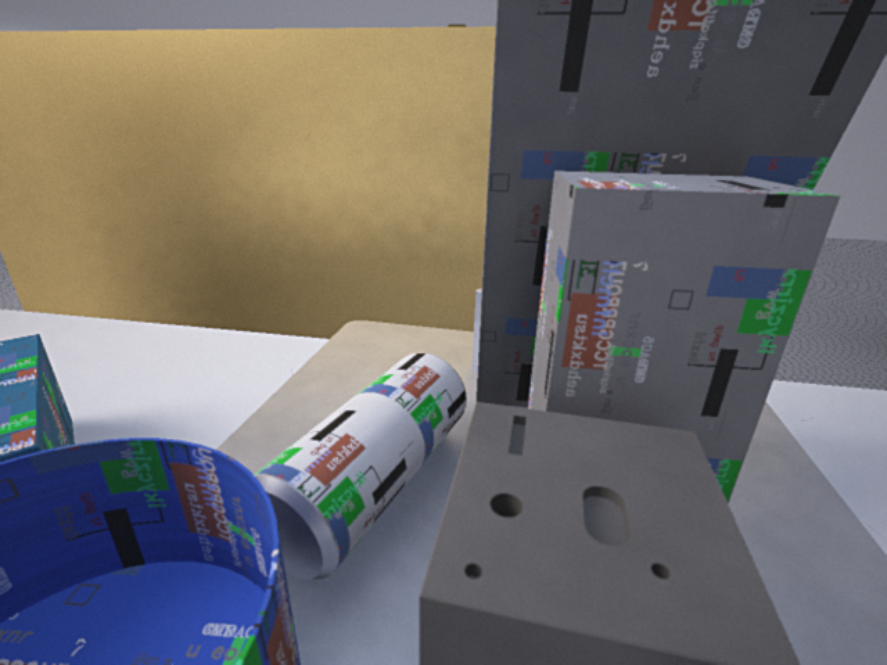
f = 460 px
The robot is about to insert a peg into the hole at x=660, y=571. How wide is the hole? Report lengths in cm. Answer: About 0.5 cm.
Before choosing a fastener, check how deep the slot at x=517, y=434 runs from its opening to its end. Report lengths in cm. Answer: About 0.4 cm.
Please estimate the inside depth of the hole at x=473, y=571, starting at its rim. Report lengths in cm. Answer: About 0.5 cm.
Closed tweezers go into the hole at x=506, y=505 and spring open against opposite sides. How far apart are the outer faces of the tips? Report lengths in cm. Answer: About 1.0 cm.
